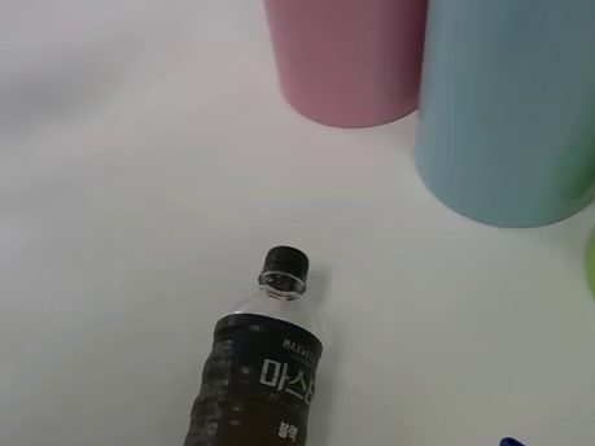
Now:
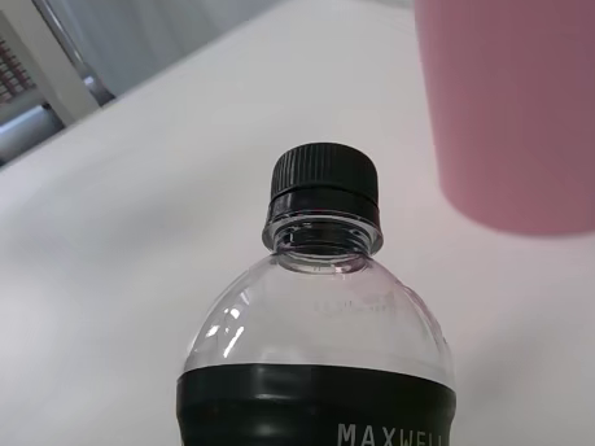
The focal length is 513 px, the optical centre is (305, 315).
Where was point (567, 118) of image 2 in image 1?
[349, 43]
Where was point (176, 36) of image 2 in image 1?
out of view
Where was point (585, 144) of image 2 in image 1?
[362, 62]
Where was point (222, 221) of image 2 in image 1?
[104, 96]
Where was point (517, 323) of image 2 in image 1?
[317, 183]
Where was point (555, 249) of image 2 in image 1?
[349, 135]
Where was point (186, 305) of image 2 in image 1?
[78, 165]
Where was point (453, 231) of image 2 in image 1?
[284, 117]
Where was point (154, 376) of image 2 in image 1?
[57, 218]
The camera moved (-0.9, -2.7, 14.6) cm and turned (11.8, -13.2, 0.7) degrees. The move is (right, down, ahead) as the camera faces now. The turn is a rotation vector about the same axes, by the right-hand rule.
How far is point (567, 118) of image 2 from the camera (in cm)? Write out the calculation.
In image 1: (349, 43)
Lens distortion: small
Without the rotation = (349, 43) rotated by (-11.8, 13.2, -0.7) degrees = (461, 157)
Disparity in x = 461 - 567 = -106 px
Pixels from centre = 461 - 305 = 156 px
Depth = (focal length · move right - pixels from centre · move ahead) / disparity = (513 · (-0.9) - 156 · 14.6) / (-106) = (-461.7 - 2277.6) / (-106) = -2739.3 / (-106) = 25.8 cm
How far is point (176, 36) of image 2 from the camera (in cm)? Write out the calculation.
In image 1: out of view, so can't triangulate
Estimated depth ≈ 130.0 cm
